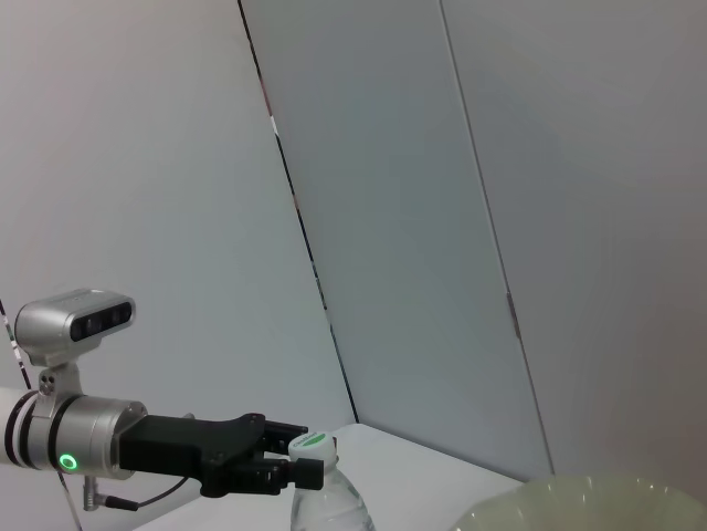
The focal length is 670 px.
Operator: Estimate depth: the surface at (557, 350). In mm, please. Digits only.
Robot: 633
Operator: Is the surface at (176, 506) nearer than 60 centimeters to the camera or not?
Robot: nope
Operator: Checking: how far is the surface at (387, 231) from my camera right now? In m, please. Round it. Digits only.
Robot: 0.81
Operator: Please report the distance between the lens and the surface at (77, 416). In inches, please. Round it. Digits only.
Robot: 19
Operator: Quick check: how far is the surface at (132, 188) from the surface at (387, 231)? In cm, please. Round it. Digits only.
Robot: 34
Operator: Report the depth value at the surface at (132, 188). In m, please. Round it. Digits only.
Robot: 0.87
